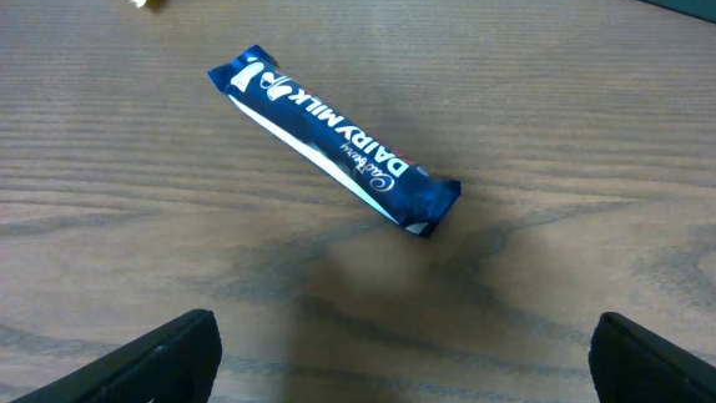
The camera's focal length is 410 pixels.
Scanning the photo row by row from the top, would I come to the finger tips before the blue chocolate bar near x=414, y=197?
no

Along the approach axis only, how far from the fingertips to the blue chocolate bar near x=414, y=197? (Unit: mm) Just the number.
99

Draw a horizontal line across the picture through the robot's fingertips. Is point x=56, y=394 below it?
yes

